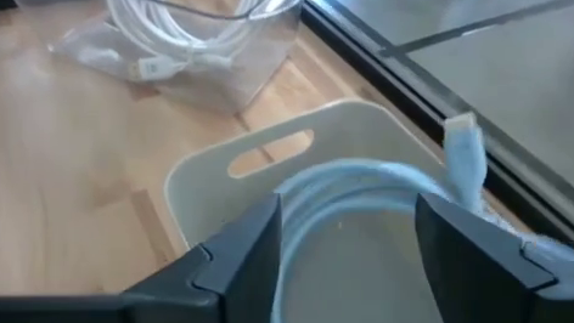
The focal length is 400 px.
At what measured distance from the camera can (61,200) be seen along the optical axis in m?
0.284

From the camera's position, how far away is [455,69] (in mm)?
1868

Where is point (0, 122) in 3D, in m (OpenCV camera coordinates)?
(-0.226, -0.032, 0.332)

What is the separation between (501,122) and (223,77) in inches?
63.84

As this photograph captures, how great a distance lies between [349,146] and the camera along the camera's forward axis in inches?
10.55

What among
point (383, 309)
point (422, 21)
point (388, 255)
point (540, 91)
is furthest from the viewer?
point (422, 21)

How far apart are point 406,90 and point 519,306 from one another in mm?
322

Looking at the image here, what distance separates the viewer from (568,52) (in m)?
2.036

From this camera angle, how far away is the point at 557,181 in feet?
4.704

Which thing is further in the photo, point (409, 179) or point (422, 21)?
point (422, 21)

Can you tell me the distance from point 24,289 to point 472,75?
1.973m

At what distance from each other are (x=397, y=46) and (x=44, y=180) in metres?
1.913

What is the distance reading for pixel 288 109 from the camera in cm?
35.8

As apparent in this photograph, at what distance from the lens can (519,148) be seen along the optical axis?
5.032 feet

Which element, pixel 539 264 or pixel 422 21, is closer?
pixel 539 264

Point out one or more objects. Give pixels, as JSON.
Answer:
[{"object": "light blue coiled USB cable", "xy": [361, 191]}]

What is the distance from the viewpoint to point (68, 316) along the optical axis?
0.037 metres

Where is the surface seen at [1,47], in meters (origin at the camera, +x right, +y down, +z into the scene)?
(-0.271, -0.109, 0.396)
